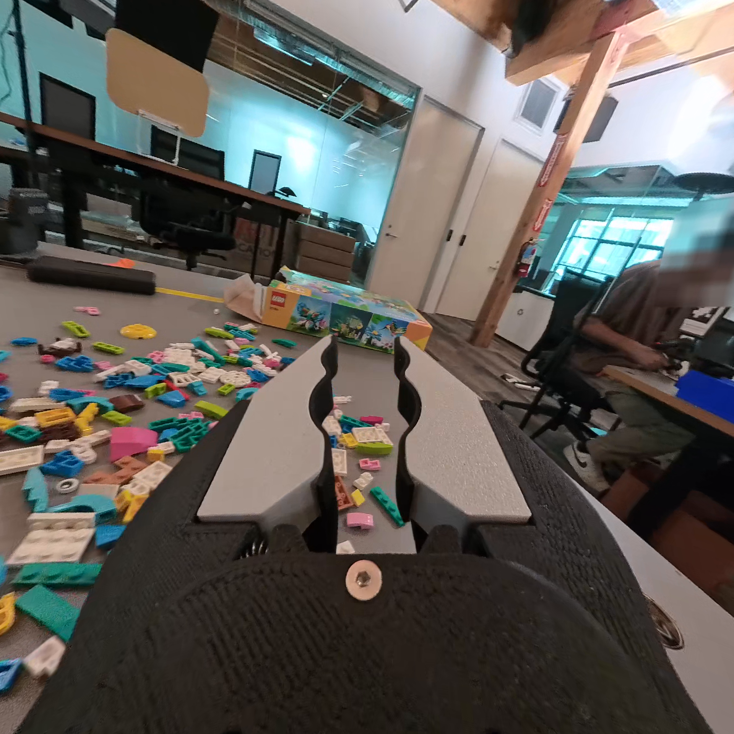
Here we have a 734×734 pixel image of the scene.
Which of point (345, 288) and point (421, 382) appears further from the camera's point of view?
point (345, 288)

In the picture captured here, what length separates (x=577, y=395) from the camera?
1699mm

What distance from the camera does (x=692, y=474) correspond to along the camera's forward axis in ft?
3.529

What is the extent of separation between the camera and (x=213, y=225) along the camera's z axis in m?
2.307

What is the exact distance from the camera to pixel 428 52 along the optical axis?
3279mm

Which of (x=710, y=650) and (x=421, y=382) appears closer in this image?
(x=421, y=382)

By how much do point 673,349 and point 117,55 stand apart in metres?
2.570

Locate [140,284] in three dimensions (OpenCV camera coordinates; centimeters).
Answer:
(-32.1, -11.7, 43.6)

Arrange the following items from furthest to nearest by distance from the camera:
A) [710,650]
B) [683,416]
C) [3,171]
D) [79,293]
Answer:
[3,171], [683,416], [79,293], [710,650]

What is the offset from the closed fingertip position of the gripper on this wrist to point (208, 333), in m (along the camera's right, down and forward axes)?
(-0.200, -0.029, 0.235)

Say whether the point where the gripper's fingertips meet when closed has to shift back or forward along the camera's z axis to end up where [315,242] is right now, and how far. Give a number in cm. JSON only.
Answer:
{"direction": "forward", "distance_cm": 368.7}

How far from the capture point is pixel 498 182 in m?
4.236

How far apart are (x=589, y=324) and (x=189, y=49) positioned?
2050mm

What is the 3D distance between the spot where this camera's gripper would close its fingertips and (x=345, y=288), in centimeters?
44.2

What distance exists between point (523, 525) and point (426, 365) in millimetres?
60

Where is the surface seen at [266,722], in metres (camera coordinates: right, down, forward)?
(-0.012, 0.043, 0.037)

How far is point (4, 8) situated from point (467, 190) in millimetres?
4523

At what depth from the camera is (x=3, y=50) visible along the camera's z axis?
8.069 ft

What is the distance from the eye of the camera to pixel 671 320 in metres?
1.531

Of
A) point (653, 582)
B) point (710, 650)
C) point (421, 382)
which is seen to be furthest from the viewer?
point (653, 582)

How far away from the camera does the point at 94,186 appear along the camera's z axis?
3.163 metres

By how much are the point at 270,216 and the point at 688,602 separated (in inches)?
71.92

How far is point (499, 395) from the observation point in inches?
94.79

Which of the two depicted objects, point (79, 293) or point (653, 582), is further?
point (79, 293)

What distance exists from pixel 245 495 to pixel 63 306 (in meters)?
0.431

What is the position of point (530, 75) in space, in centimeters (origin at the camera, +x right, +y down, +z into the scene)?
(181.3, -324.1, 342.4)

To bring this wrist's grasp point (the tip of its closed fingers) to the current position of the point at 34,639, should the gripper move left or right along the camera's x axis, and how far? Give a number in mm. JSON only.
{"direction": "left", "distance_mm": 123}
